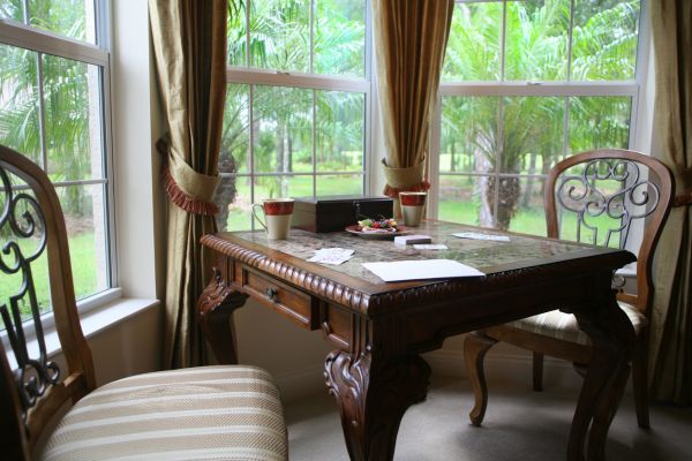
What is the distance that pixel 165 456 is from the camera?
3.27 ft

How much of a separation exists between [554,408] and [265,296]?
1617mm

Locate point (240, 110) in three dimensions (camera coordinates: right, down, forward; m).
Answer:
(-0.45, -0.52, 2.28)

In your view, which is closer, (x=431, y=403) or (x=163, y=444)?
(x=163, y=444)

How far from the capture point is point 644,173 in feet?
8.27

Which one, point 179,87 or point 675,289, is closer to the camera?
point 179,87

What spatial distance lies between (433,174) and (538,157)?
0.52 metres

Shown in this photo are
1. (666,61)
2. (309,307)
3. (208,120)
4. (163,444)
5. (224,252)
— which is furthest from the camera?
(666,61)

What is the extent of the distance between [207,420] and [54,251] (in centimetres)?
53

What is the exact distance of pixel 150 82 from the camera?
1.91 meters

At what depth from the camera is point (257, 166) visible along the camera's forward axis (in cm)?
236

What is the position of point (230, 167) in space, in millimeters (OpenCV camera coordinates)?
(-503, -273, 2297)

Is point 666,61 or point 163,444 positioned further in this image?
point 666,61

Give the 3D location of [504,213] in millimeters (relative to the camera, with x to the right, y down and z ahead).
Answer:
(808, -85, 2699)

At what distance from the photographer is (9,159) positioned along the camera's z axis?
1.10 meters

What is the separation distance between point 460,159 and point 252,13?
1224mm

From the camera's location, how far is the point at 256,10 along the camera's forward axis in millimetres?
2268

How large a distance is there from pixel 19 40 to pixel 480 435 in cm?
214

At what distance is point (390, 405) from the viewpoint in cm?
112

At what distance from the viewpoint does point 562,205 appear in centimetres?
248

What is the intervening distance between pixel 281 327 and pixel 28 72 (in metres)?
1.42

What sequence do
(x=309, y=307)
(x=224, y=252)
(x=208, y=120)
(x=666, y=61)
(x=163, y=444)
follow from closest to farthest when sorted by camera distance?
(x=163, y=444) → (x=309, y=307) → (x=224, y=252) → (x=208, y=120) → (x=666, y=61)

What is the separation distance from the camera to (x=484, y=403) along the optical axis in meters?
2.23
